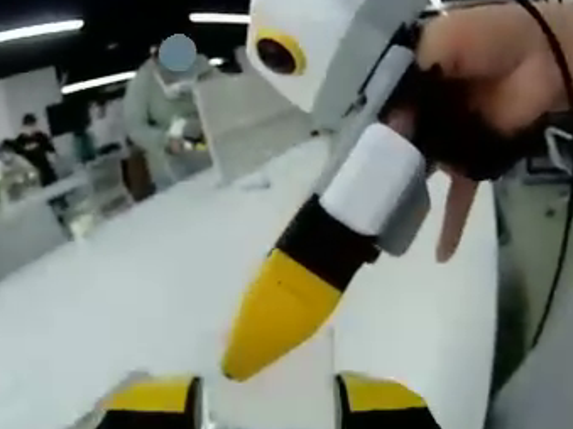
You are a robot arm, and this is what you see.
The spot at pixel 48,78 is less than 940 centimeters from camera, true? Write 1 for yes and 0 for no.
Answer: 1
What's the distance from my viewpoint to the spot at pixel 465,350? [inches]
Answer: Roughly 13.2 inches from the viewpoint.
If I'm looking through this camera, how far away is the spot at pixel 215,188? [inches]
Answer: 49.7 inches or so.
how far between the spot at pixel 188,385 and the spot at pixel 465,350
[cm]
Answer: Best guess: 34.4 centimeters.
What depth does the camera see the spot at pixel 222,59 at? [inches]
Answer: 203.8 inches, roughly.
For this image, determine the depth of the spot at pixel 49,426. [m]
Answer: Around 0.315 meters.
